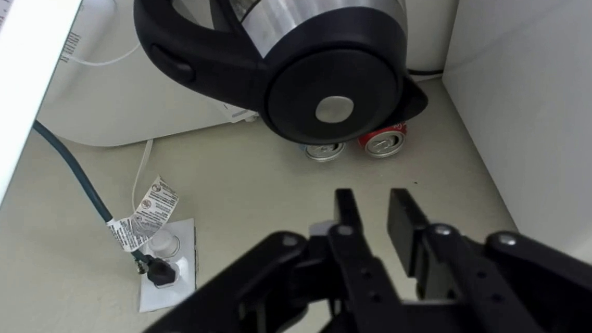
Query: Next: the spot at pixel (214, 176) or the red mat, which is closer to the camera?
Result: Red mat not visible.
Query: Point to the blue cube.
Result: Not visible.
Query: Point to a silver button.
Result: (335, 110)
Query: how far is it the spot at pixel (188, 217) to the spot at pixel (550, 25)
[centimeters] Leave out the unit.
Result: 44.3
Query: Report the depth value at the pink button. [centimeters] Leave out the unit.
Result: No pink button visible.
